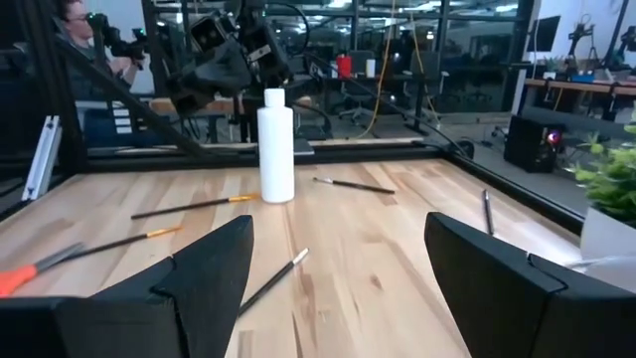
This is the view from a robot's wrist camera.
Input: Should the photographer's focus distance for the potted plant at (608, 235) be set farther or nearer compared with that for the bottle at (274, 115)?
Output: nearer
Input: If a scanner read this picture from top to bottom, which of the potted plant at (608, 235) or the bottle at (274, 115) would get scanned first?
Output: the bottle
Input: If the gripper always grabs whichever remaining object is closest to the camera, would it grab the bottle at (274, 115) later than the potted plant at (608, 235)?
Output: yes
Input: To stop the potted plant at (608, 235) from being pushed sideways into the bottle at (274, 115), which side of the potted plant at (608, 235) should a stopper go on, right or left, as the camera sees it?
Output: left
